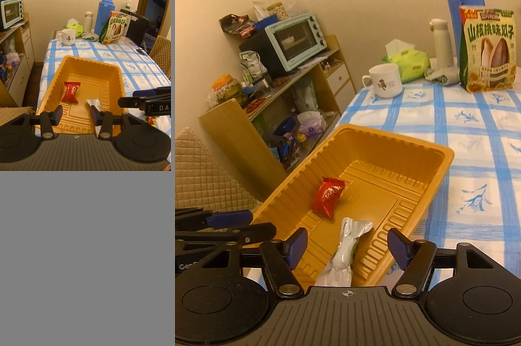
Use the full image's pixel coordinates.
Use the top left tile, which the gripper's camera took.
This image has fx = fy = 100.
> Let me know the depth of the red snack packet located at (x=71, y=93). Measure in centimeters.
About 28.2 centimeters.
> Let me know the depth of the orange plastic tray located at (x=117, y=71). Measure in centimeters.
About 34.7 centimeters.
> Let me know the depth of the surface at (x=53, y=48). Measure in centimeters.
About 49.7 centimeters.
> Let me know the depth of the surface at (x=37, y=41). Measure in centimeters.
About 116.8 centimeters.
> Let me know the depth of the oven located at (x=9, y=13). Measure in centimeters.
About 52.3 centimeters.
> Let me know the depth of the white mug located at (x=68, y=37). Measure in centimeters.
About 49.1 centimeters.
